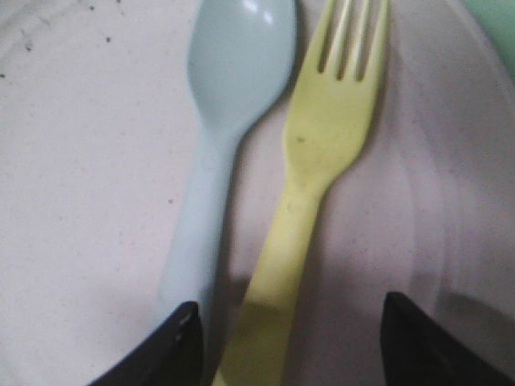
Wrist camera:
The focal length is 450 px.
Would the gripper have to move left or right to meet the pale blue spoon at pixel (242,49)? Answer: left
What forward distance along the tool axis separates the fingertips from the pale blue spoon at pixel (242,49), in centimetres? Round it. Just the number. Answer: 4
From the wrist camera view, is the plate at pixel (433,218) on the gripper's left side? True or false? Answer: false
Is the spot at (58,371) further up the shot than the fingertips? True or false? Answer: false
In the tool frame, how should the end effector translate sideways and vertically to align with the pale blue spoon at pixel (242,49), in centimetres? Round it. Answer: 2 left, 7 up
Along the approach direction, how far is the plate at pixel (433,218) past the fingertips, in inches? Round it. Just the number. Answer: 1
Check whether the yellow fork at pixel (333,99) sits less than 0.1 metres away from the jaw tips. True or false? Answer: true
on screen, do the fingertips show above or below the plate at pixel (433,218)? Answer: below
